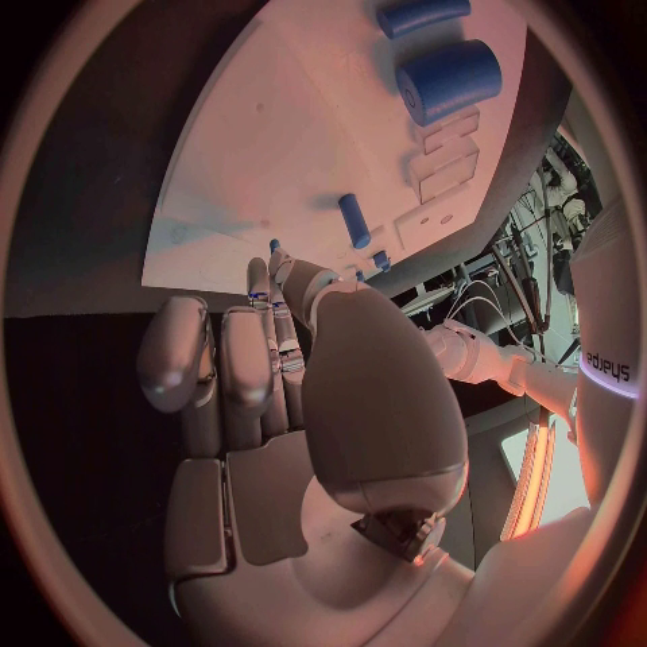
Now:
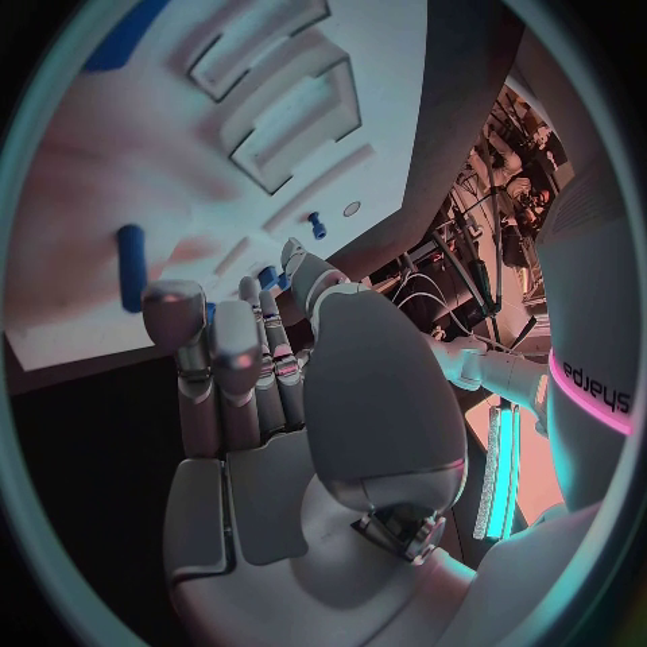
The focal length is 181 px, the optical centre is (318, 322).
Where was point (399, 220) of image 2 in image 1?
[468, 232]
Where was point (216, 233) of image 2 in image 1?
[371, 215]
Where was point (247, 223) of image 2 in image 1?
[389, 213]
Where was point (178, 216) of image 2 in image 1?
[361, 196]
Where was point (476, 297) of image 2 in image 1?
[527, 313]
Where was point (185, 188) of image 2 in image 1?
[376, 180]
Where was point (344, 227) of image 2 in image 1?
[435, 230]
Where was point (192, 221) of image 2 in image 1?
[365, 202]
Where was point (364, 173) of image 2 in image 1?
[460, 196]
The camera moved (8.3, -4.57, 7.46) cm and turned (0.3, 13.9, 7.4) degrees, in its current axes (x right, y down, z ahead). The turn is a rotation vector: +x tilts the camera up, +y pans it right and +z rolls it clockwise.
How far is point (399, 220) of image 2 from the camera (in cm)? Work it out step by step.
Same point in image 1: (468, 232)
Lens distortion: too large to triangulate
Estimated depth ~ 31.3 cm
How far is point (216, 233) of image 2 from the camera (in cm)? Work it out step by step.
Same point in image 1: (371, 215)
Lens distortion: too large to triangulate
Estimated depth ~ 12.7 cm
